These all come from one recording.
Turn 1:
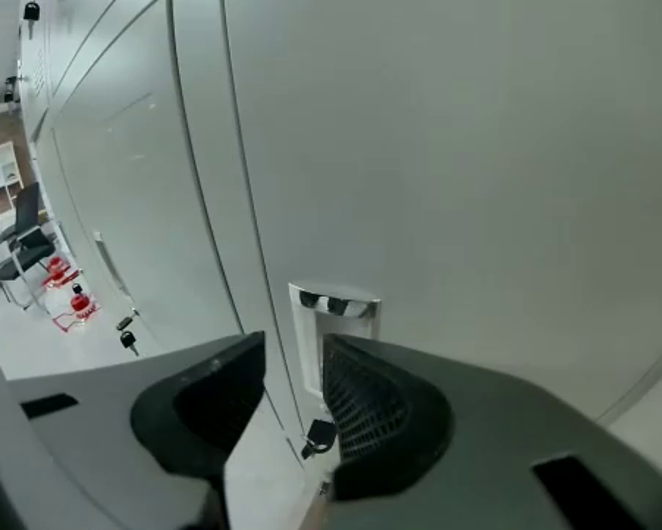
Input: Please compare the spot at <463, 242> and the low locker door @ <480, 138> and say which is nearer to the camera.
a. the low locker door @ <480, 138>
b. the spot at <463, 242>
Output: a
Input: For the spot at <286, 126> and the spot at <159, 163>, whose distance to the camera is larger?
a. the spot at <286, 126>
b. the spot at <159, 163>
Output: b
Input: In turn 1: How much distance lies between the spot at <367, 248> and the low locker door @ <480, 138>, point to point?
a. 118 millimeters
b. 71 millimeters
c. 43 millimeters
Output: b
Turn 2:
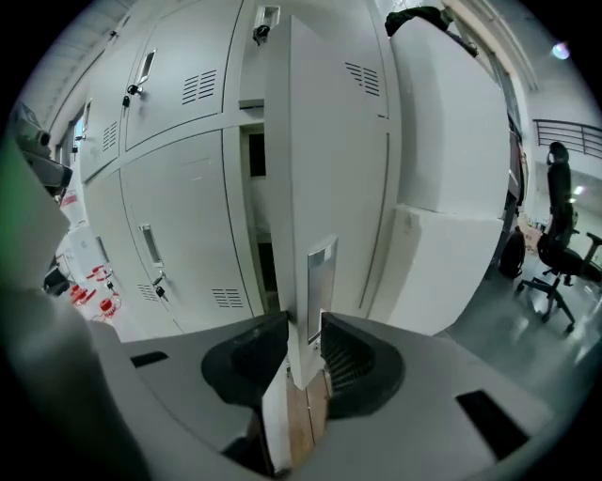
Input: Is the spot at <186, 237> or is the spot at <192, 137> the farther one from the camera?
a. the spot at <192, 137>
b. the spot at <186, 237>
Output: b
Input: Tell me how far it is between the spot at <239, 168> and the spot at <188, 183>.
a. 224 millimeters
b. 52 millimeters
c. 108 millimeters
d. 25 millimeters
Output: c
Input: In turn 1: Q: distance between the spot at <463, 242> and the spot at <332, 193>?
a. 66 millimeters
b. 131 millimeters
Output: a
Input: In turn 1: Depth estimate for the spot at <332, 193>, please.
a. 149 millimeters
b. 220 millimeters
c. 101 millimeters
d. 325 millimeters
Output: c
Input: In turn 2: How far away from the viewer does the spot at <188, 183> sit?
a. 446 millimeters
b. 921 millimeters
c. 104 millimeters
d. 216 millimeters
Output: d
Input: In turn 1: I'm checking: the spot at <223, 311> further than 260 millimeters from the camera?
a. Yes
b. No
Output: b
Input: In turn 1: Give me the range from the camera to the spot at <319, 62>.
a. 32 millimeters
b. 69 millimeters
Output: b
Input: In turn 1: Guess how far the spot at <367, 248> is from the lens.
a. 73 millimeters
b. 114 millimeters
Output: b
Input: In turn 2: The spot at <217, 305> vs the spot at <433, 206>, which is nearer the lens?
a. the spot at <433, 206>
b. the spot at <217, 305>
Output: a
